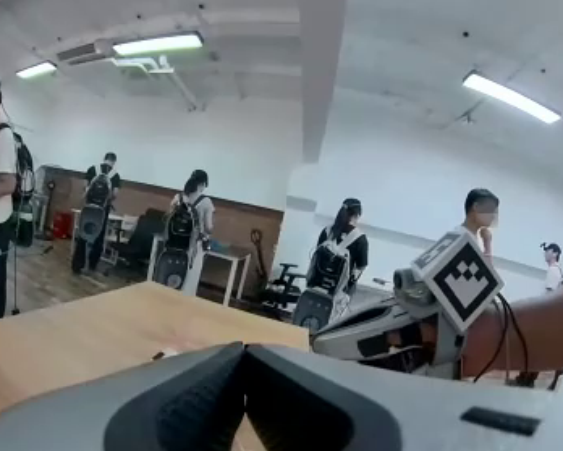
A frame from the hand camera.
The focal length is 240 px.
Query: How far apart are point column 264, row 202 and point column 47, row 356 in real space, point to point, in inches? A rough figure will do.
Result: 127in
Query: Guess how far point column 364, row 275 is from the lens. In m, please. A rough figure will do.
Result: 3.33m
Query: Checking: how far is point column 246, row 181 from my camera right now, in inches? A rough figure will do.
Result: 139in
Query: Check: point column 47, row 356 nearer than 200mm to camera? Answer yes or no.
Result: no
